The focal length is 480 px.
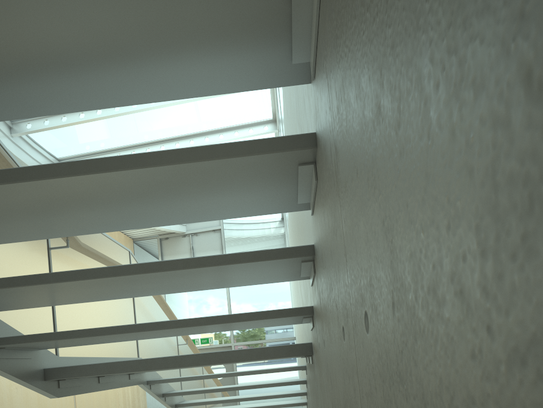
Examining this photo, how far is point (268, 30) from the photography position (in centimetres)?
109

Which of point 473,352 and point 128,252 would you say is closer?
point 473,352

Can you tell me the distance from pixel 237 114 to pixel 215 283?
8129mm

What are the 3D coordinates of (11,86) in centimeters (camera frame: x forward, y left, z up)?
(117, 57, 25)

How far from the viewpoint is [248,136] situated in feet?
33.7

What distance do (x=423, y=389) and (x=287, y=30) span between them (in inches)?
34.5

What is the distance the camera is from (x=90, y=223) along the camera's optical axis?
160cm

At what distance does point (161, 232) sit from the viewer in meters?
14.9

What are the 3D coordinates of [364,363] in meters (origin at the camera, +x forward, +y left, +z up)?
(0.69, -0.14, -0.23)

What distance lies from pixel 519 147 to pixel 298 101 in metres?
1.68

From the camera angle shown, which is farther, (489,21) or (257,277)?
(257,277)

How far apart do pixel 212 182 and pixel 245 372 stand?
3253 millimetres

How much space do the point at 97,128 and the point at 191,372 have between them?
5.21 meters

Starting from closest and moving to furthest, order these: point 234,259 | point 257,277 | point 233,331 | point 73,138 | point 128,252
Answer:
point 234,259 → point 257,277 → point 128,252 → point 73,138 → point 233,331

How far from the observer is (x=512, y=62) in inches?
9.0

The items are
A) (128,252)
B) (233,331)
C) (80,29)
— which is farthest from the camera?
(233,331)

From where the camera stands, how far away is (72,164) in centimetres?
126

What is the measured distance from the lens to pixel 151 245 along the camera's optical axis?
1501 cm

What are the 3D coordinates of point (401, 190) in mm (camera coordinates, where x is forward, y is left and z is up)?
(427, -111, 10)

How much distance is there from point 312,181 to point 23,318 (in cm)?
194

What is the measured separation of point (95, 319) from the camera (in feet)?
11.3

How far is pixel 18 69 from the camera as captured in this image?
1.12 m
